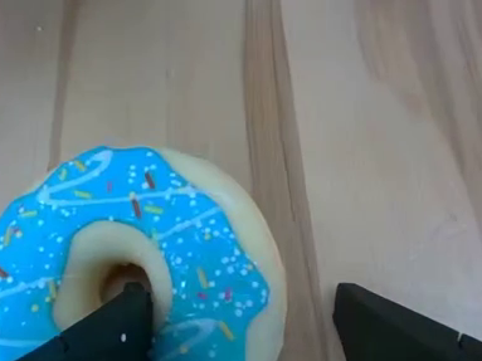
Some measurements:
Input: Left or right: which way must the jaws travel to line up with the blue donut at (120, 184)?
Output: left
